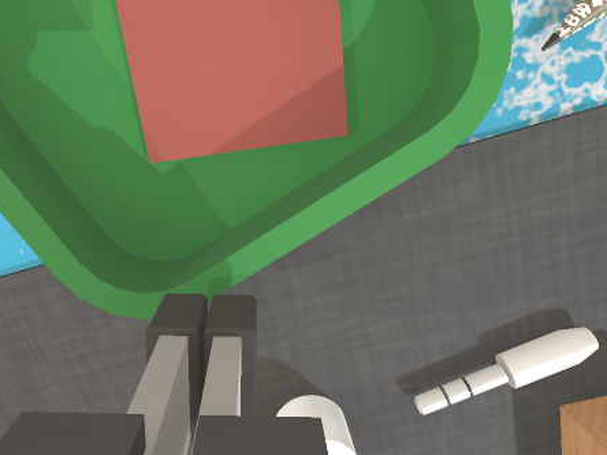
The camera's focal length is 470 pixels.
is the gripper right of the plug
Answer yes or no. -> no
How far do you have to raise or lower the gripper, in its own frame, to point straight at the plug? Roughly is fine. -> 2 centimetres down
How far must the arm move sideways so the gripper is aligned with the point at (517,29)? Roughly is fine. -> 8 centimetres to the right
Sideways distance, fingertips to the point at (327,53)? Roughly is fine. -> 3 centimetres to the right
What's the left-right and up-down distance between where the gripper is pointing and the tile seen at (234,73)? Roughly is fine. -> 1 centimetre to the right; 6 centimetres up
